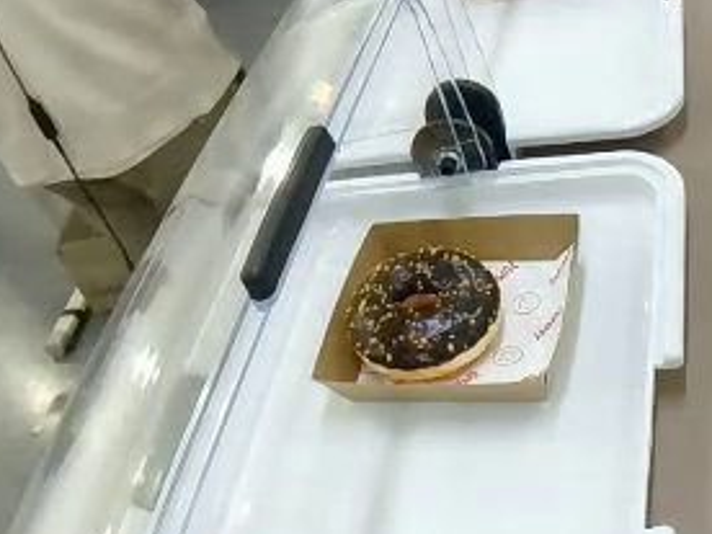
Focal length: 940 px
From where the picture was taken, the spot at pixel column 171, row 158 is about 116.9cm away.
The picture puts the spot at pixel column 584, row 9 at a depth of 77.9cm.
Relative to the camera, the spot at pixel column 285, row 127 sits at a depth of 43.1cm.
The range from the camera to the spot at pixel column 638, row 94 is 65.8cm.
